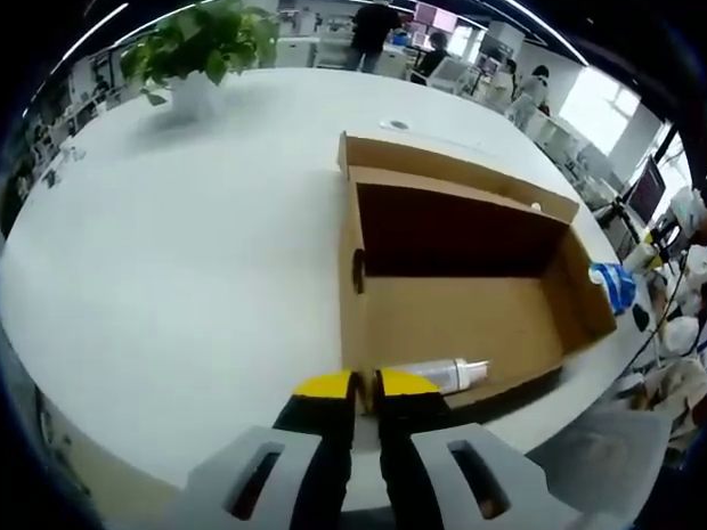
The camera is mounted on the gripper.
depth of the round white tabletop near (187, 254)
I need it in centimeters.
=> Somewhere near 21.6 centimeters.
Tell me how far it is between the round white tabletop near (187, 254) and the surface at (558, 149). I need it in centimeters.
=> Around 506.4 centimeters.
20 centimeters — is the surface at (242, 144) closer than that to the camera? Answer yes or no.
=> No
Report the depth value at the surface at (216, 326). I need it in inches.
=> Around 7.2 inches.
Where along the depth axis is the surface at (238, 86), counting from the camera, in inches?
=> The surface at (238, 86) sits about 21.7 inches away.
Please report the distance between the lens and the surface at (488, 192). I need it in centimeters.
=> That's 34.6 centimeters.
